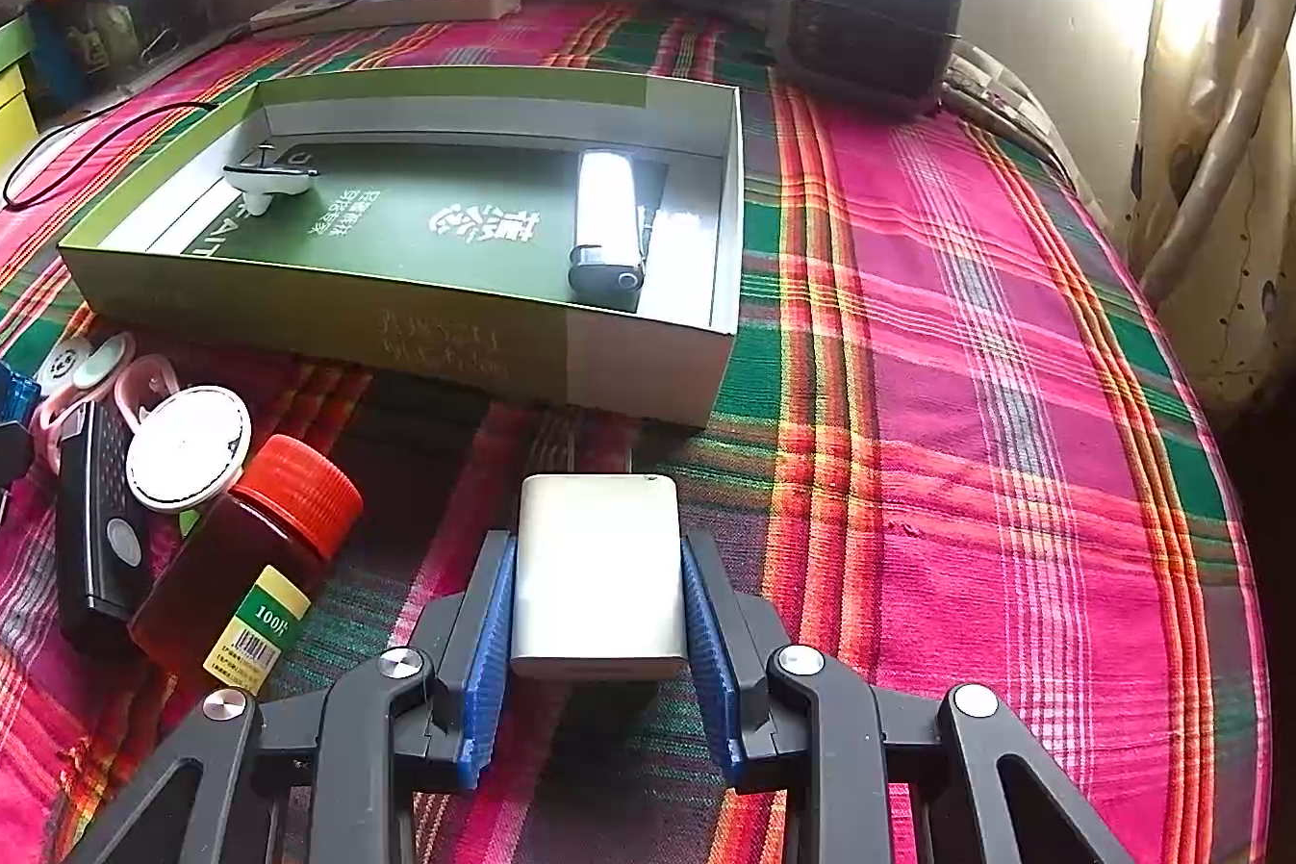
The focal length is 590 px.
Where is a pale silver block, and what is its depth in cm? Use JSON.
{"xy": [601, 574], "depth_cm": 10.9}
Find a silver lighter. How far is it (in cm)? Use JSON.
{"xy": [608, 228], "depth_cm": 18.6}
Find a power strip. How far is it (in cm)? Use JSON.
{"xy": [394, 2], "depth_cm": 39.4}
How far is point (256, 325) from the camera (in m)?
0.157
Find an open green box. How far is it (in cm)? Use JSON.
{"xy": [404, 343], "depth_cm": 15.1}
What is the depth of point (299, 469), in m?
0.112
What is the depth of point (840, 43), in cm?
28.6
